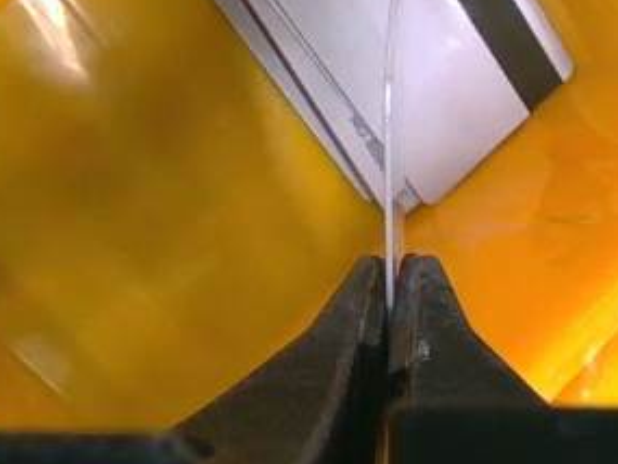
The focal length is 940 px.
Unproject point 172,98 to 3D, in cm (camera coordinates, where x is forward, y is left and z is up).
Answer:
(20.7, 2.9, 2.9)

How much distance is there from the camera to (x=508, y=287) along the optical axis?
0.188 meters

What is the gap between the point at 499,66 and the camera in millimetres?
224

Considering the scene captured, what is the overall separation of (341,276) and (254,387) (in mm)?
140

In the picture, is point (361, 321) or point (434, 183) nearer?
point (361, 321)

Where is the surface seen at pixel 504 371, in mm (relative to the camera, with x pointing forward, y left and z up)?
(94, -20, -14)

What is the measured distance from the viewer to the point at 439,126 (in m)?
0.223

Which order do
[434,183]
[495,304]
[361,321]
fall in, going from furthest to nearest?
[434,183] → [495,304] → [361,321]

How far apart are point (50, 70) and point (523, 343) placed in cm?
10.9

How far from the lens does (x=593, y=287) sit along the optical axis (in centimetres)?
17.2

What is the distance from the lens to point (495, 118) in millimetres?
228

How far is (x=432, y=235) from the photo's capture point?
22.0cm

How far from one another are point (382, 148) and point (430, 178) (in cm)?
1.5

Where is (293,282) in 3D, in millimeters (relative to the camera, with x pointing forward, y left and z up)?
(228, 3, -12)

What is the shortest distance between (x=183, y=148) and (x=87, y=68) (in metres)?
0.026

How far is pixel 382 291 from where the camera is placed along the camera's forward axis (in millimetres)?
127

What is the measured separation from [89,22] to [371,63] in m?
0.061

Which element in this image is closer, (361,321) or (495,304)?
(361,321)

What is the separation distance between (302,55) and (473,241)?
5.6 centimetres

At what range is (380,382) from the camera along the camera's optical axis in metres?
0.099

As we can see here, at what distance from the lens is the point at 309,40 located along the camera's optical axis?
8.17 inches

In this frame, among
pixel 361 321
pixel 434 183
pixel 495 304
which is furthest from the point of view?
pixel 434 183
